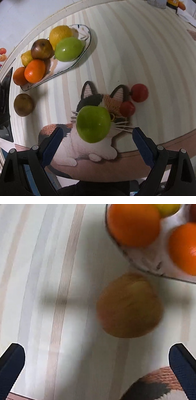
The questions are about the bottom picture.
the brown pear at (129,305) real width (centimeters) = 6
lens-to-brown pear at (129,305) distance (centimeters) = 15
